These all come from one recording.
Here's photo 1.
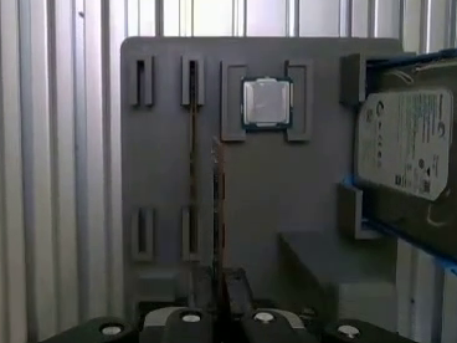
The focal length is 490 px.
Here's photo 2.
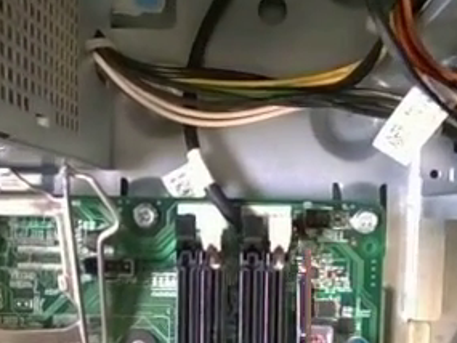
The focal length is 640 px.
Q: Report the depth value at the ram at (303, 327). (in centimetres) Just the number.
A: 20.2
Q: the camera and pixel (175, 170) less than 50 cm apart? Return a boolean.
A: true
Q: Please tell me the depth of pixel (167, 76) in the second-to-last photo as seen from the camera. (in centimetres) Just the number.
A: 34.4
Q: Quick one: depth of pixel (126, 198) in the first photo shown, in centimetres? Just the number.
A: 35.3
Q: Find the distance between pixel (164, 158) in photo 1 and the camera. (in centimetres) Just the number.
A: 35.2
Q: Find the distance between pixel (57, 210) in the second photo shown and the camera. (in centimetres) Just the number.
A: 18.7
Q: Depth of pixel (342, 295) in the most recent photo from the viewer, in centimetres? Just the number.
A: 20.6
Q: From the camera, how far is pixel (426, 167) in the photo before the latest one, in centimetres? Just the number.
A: 27.3
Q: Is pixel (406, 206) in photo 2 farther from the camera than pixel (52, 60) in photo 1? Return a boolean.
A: false
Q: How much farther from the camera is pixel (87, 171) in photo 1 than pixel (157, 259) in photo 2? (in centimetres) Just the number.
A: 14.9
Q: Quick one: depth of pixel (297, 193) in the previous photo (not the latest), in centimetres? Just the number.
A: 36.8
